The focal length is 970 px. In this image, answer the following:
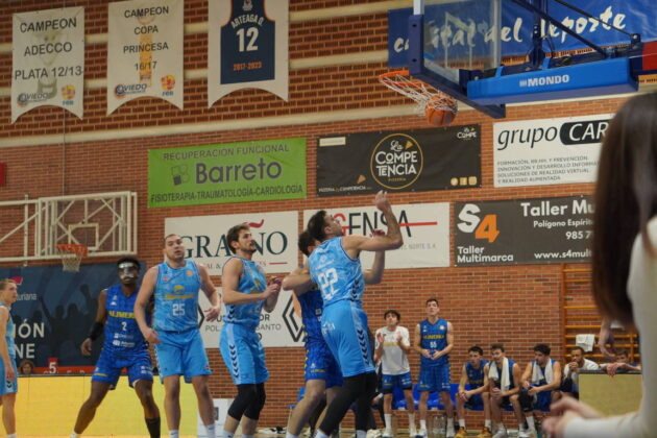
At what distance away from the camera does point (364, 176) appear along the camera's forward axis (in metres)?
17.5

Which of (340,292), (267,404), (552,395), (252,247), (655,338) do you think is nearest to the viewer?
(655,338)

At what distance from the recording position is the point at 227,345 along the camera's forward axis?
948 centimetres

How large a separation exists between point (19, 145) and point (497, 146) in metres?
10.1

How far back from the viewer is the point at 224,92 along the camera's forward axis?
61.8 ft

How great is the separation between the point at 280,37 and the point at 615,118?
665 inches

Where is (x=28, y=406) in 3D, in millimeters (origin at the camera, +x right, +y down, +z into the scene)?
(-4830, 3016, 15633)

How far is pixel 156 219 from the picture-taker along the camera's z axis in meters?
19.1

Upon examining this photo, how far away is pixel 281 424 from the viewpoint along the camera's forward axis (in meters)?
17.5

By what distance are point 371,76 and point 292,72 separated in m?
1.62

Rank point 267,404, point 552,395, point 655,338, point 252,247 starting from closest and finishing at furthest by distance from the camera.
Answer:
point 655,338 < point 252,247 < point 552,395 < point 267,404

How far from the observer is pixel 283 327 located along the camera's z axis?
17797mm

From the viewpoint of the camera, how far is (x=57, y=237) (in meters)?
19.4

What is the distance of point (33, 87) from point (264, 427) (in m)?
8.63

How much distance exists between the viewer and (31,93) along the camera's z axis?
66.5 ft

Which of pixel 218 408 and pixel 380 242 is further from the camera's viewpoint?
pixel 218 408

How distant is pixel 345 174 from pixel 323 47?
2471 mm

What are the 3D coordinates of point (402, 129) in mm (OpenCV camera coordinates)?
(1317, -1597, 17375)

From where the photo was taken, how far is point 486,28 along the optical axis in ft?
33.3

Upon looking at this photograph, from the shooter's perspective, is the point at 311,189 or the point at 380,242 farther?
the point at 311,189

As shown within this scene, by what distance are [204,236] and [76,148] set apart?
3.54m

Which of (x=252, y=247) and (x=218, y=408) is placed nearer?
(x=252, y=247)

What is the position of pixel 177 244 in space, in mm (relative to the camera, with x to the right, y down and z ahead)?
(-1593, 270, 10258)
